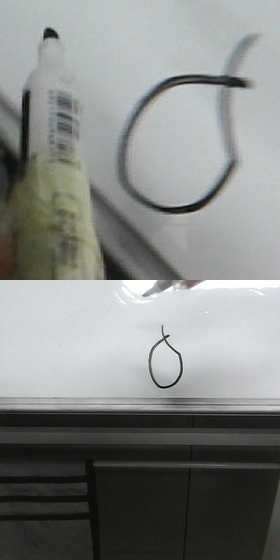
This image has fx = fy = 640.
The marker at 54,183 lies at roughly 12.4 centimeters from the camera.
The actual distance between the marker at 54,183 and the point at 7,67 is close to 17.7 centimeters.
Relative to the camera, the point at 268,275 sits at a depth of 25.2 centimeters.
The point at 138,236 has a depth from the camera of 28.2 centimeters.
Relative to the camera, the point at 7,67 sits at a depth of 29.0 centimeters.
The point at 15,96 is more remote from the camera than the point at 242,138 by 5.6 centimeters.
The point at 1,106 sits 29.9 centimeters from the camera.
